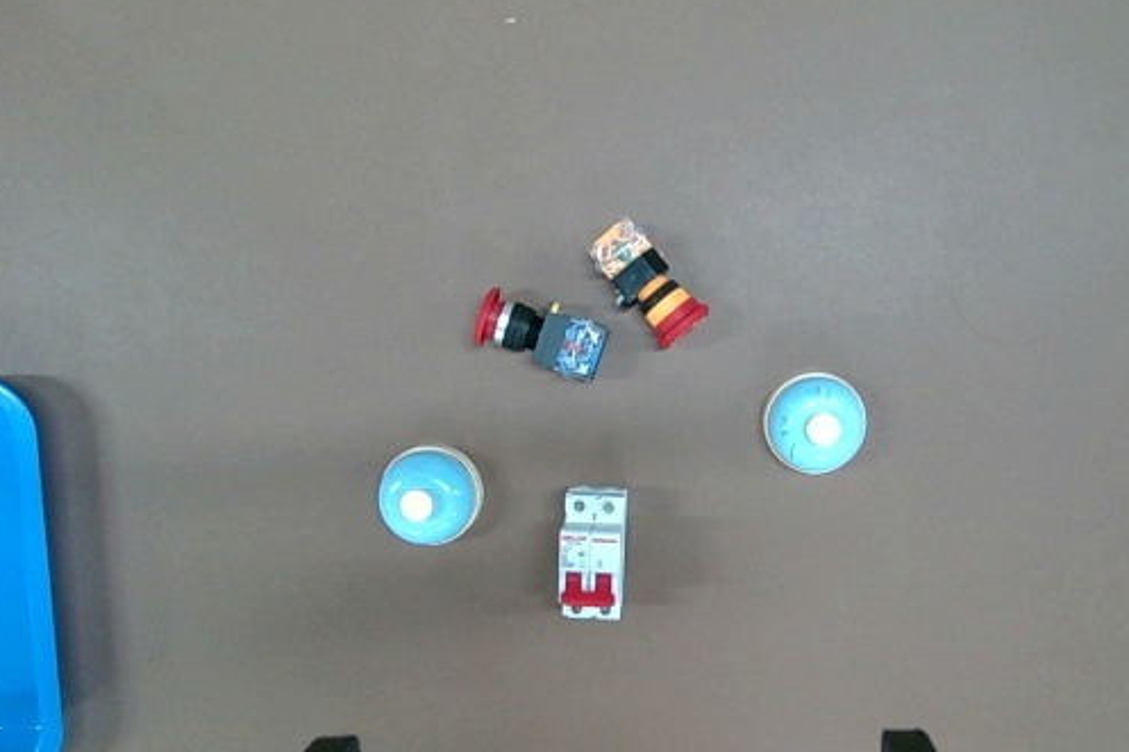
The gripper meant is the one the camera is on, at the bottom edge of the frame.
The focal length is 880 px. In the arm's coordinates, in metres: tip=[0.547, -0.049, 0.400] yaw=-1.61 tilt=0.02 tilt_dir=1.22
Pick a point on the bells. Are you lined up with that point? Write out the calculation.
Bells: at (430, 496)
Spot straight below the gripper: (669, 452)
Offset right in the picture ≈ -0.143 m
Offset up in the picture ≈ -0.019 m
Picture right, in the arm's axes = (cos(yaw), sin(yaw)) = (cos(-1.61), sin(-1.61)) = (-0.039, -0.999)
Picture up, in the arm's axes = (-sin(yaw), cos(yaw)) = (0.999, -0.039)
Move = offset right * picture right + offset up * picture up = -0.143 * (-0.039, -0.999) + (-0.019) * (0.999, -0.039) = (-0.013, 0.144) m
Goal = tip + move = (0.547, -0.049) + (-0.013, 0.144) = (0.534, 0.095) m
Length of the move = sqrt((-0.013)^2 + 0.144^2) = 0.145 m
Lined up (within 0.02 m)? 0.145 >= 0.02, so no
